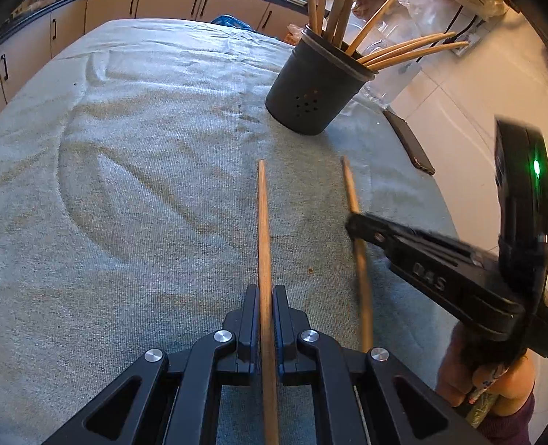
Looking through the camera, the dark utensil holder @ (315, 89) is about 17.3 centimeters away.
Looking through the camera, the spot at (364, 105) is about 36.3 centimeters away.
Looking through the camera, the spot at (307, 211) is about 17.2 centimeters away.
Looking through the camera, the grey-green cloth @ (121, 173) is about 12.2 centimeters away.
Looking through the camera, the spot at (140, 116) is about 14.7 centimeters away.
Looking through the camera, the spot at (135, 346) is about 8.4 centimeters away.
The actual distance between the dark utensil holder @ (315, 89) and the grey-green cloth @ (121, 173) is close to 17.0 centimeters.
